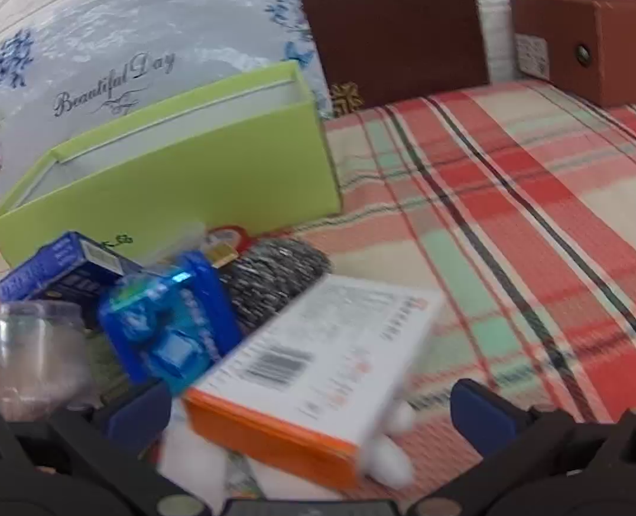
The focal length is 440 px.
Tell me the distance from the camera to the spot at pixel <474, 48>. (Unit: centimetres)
About 47.1 cm
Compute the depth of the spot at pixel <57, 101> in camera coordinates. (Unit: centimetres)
About 45.0 cm
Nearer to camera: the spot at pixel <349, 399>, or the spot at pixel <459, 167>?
The spot at pixel <349, 399>
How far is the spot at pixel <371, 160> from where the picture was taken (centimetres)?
About 37.8 cm
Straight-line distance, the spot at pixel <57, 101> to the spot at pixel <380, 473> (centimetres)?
About 53.5 cm
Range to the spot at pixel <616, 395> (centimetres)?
About 14.8 cm
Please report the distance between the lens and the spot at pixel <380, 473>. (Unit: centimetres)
About 14.2 cm
